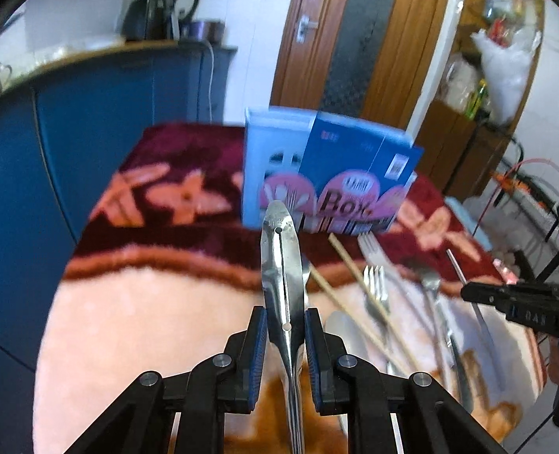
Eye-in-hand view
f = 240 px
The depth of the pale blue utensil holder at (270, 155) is 0.203 m.
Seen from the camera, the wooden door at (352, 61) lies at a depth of 1.121 m.
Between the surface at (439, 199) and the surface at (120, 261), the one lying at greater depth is the surface at (439, 199).
